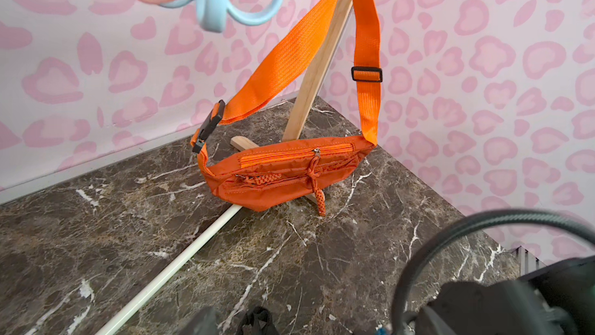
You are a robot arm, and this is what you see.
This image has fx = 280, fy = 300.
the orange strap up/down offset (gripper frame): up by 0.048 meters
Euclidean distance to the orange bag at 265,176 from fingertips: 0.379 meters
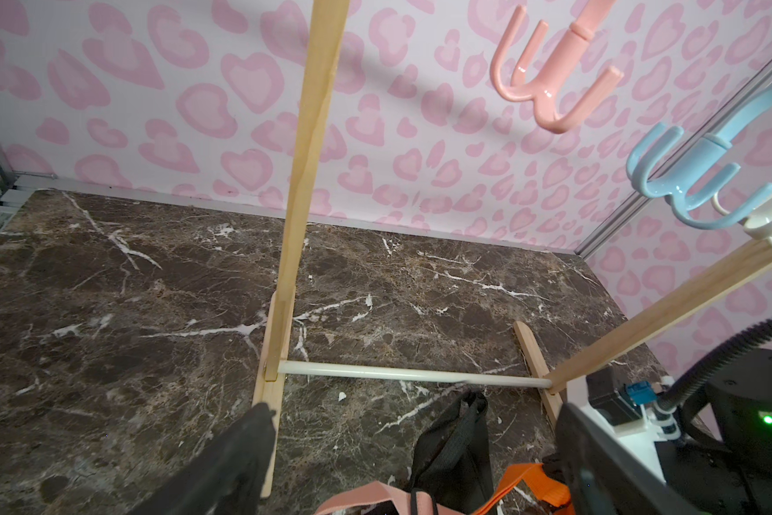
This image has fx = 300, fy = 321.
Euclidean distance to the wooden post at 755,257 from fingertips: 0.397 meters
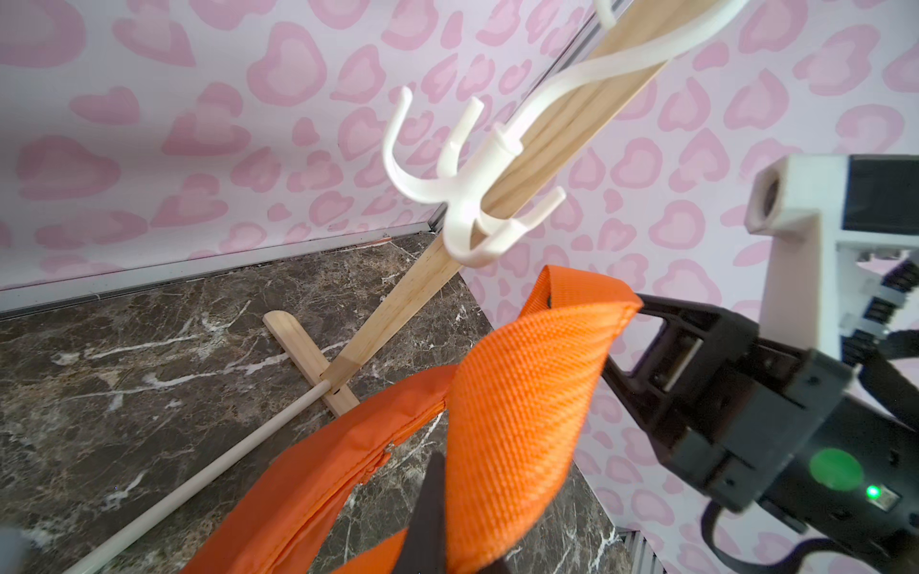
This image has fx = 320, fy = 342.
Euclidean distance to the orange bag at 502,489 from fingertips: 0.033 meters
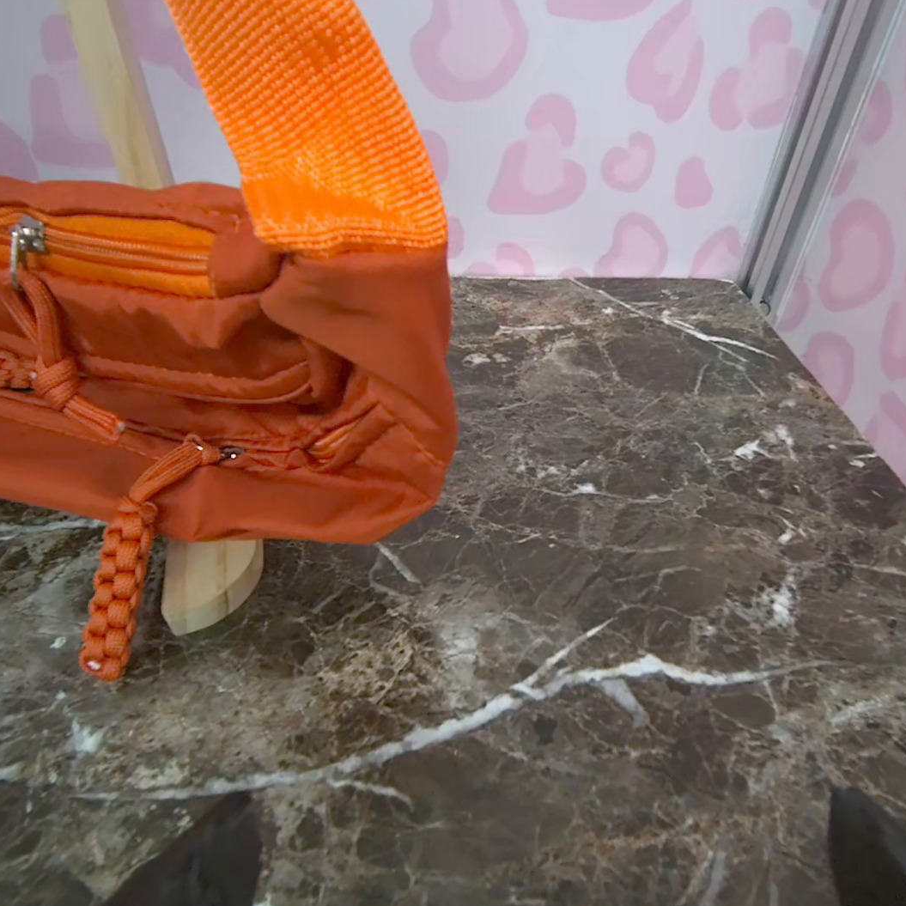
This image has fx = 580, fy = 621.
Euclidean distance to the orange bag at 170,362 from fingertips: 0.154 meters
